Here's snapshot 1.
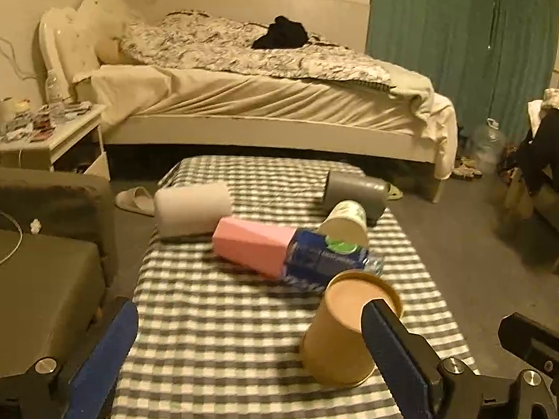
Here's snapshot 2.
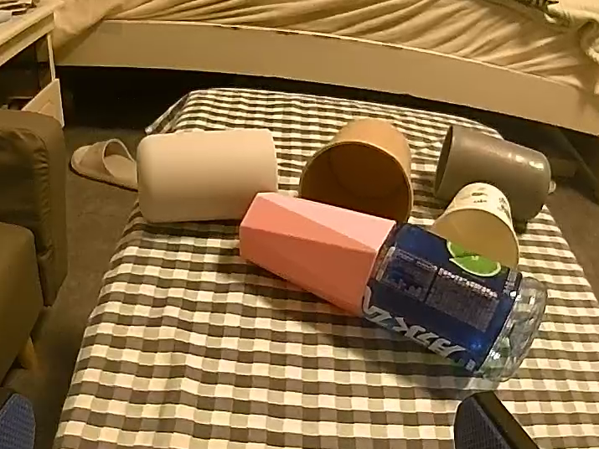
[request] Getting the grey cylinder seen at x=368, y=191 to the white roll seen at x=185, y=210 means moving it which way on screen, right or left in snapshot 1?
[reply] Left.
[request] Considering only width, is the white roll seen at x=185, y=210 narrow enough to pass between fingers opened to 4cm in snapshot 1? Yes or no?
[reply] No.
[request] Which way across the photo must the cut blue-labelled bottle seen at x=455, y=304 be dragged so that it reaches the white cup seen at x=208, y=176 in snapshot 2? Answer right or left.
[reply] Left.
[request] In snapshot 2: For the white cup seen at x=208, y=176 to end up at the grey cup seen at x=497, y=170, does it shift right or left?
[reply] Right.
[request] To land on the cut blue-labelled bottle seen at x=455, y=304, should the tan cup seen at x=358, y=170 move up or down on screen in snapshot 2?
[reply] Down.
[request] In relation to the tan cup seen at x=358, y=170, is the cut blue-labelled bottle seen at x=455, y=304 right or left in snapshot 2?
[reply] Right.
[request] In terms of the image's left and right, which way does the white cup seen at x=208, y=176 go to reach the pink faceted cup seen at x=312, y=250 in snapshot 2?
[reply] Right.
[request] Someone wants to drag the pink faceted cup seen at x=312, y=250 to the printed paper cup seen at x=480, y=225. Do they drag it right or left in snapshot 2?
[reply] Right.
